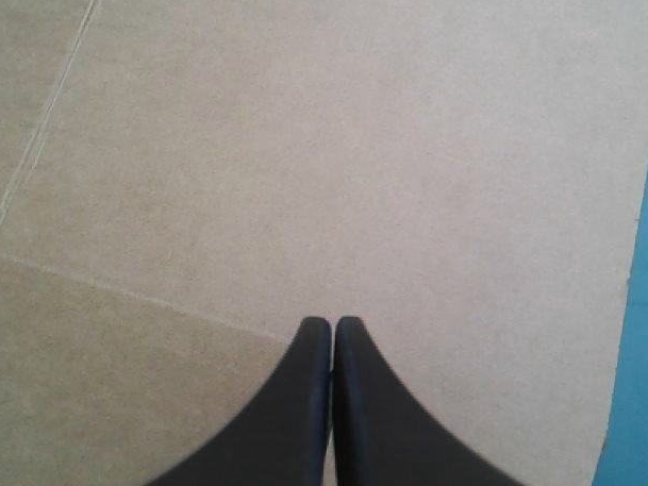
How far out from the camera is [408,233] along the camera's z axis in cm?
22.9

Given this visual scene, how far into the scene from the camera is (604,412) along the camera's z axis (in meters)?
0.21

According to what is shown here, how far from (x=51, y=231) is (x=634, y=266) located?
25.8 cm

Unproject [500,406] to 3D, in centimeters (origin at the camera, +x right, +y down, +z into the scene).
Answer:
(6.9, 6.4, 21.1)

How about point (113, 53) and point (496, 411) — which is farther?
point (113, 53)

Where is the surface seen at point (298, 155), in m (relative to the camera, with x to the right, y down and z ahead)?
(-0.012, -0.041, 0.243)

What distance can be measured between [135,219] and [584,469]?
0.21m

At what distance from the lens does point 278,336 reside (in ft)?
0.75

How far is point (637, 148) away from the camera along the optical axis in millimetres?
223

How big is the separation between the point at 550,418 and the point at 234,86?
0.20 m

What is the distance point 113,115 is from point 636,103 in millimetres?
243

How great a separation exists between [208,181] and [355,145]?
72 millimetres

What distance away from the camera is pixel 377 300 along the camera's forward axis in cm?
22.5

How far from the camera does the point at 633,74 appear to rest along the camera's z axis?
22.9cm

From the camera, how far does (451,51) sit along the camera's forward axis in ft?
0.80

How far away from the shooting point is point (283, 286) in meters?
0.23

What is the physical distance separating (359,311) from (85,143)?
0.519 ft

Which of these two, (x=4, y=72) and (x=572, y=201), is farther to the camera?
(x=4, y=72)

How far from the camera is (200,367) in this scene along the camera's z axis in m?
0.23

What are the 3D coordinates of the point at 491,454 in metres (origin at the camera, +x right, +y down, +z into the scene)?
(0.064, 0.081, 0.208)
